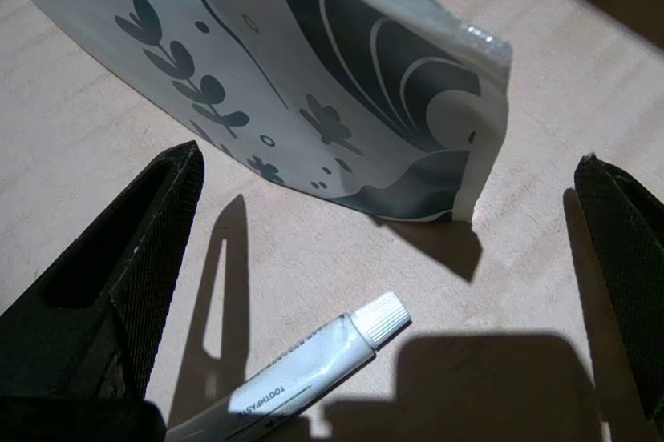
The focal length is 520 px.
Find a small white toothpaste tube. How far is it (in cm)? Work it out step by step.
Pixel: (306, 374)
Edge pixels: (274, 360), (307, 408)
Span in pixels = √((307 − 274)² + (408 − 360)²) = 58 px
Actual span ≈ 1.4 cm
Distance from the camera = focal length × actual span ÷ span in pixels = 520 × 1.4 ÷ 58 = 12.6 cm
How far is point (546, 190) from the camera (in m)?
0.142
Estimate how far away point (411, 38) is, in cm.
6.9
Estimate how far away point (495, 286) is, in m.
0.134
